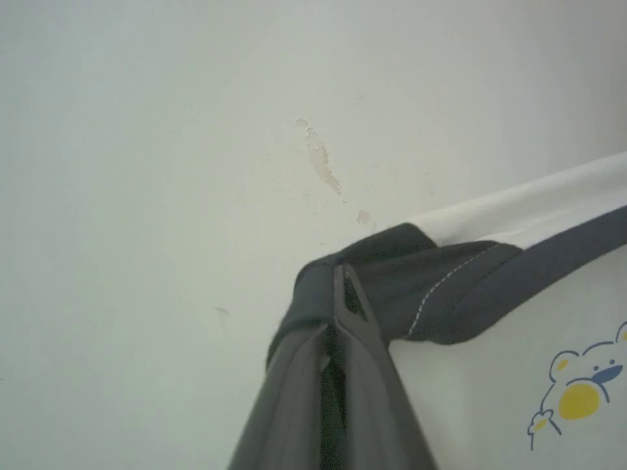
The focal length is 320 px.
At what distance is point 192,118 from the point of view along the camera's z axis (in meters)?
0.312

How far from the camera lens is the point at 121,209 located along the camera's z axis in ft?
1.001

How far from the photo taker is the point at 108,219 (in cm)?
30.4

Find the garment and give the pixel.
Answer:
(513,365)

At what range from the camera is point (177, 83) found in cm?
31.0

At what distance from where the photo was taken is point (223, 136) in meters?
0.314
